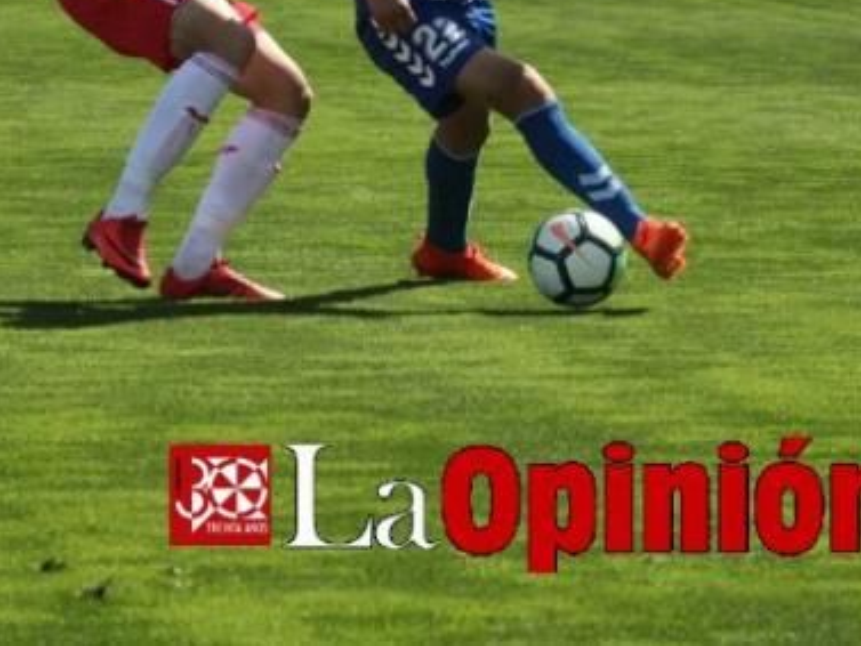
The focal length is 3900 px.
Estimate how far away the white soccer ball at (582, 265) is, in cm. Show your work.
Endpoints: (576, 207), (576, 310)
Real span ~ 28.5 cm
Span in the image = 310 - 207 = 103 px
Distance = focal length * real span / span in the image = 3900 * 28.5 / 103 = 1079.1 cm
